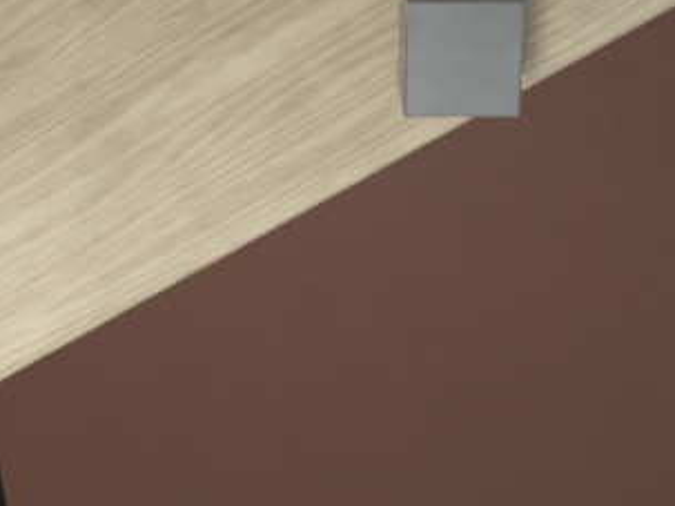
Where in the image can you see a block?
(460, 47)

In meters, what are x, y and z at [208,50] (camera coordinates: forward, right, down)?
(0.415, -0.049, -0.077)

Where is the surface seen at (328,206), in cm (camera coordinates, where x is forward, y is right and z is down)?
(120.4, -1.0, -5.2)

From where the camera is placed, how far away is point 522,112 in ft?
3.813

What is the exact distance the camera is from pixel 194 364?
1282 millimetres

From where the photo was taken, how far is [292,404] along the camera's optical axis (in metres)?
1.305

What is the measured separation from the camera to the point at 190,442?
52.14 inches

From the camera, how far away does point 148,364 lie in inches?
50.46

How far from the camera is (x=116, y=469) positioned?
4.391ft

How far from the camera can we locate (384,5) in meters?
0.408

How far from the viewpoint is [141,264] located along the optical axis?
45.0 cm
